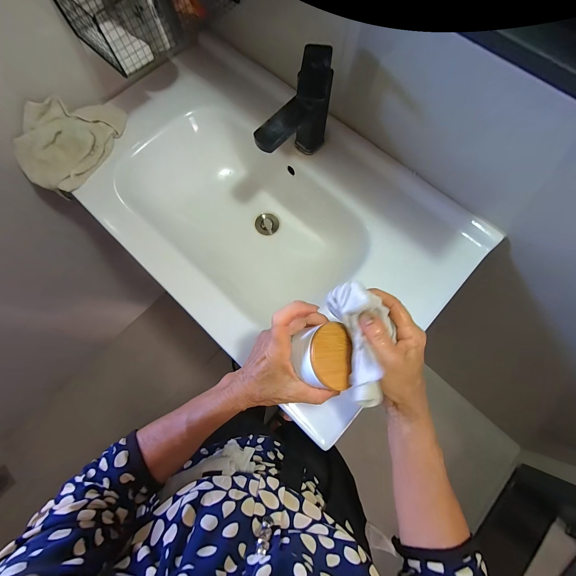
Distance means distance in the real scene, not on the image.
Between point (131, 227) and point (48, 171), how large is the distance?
0.220 meters

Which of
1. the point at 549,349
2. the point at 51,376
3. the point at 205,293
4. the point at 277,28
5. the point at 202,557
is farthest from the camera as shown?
the point at 51,376

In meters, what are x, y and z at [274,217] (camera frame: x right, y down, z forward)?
(-0.033, -0.176, 0.661)

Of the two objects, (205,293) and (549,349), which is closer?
(205,293)

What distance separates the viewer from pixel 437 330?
137.9 centimetres

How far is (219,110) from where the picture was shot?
0.604 meters

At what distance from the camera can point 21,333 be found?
101.9cm

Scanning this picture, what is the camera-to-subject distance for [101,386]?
4.248ft

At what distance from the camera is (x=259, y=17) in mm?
572

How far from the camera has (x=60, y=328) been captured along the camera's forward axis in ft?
3.578

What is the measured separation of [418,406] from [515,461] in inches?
50.07

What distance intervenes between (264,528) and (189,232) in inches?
19.31

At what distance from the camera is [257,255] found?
1.968 ft

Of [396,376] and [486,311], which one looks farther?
[486,311]

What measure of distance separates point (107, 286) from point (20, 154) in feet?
2.364

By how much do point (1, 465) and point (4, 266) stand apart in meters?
0.939

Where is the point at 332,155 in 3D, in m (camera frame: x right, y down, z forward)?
(0.091, -0.272, 0.543)

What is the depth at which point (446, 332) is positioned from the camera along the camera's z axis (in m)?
1.340

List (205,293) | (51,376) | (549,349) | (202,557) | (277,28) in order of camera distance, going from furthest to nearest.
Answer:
(51,376) > (549,349) > (277,28) > (205,293) > (202,557)

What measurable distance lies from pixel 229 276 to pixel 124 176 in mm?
303

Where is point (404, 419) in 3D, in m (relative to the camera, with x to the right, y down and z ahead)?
(0.118, 0.133, 0.268)

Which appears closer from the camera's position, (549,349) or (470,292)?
(549,349)

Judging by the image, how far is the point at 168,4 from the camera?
1.432 feet
